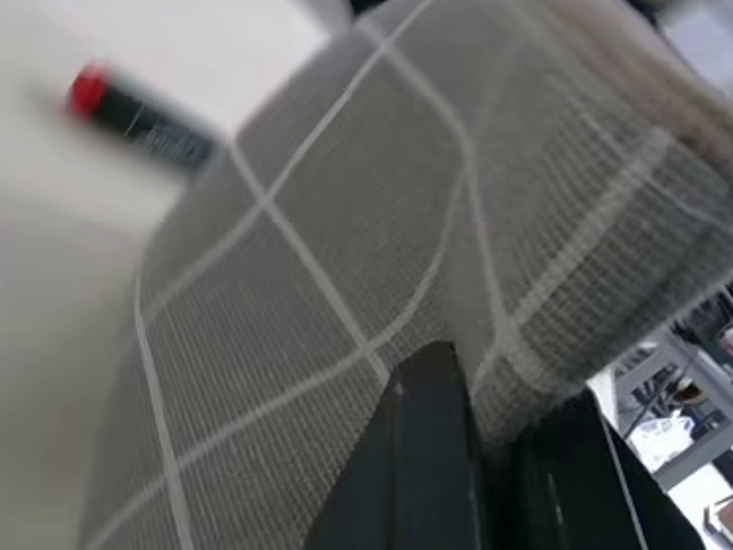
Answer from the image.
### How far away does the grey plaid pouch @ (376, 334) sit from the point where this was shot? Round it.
Roughly 11 cm from the viewpoint.

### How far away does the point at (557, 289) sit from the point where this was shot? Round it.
Roughly 7 cm from the viewpoint.

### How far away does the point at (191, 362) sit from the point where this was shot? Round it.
Roughly 14 cm from the viewpoint.

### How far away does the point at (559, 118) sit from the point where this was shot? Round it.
Roughly 8 cm from the viewpoint.

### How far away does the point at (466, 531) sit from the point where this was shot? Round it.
Roughly 6 cm from the viewpoint.

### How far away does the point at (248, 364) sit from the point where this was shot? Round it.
Roughly 13 cm from the viewpoint.

